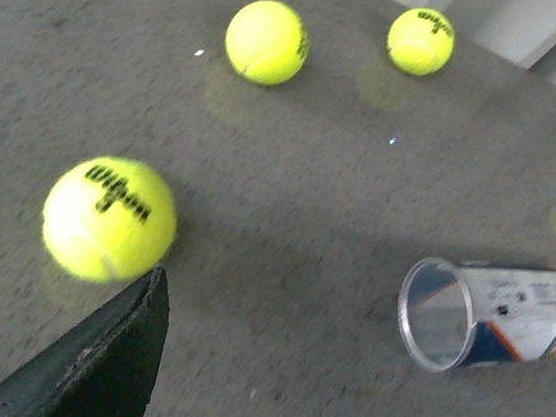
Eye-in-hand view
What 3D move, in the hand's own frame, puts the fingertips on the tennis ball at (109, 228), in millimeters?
117 millimeters left, then 78 millimeters down, then 133 millimeters forward

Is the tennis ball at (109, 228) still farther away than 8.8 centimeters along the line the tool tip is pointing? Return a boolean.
true

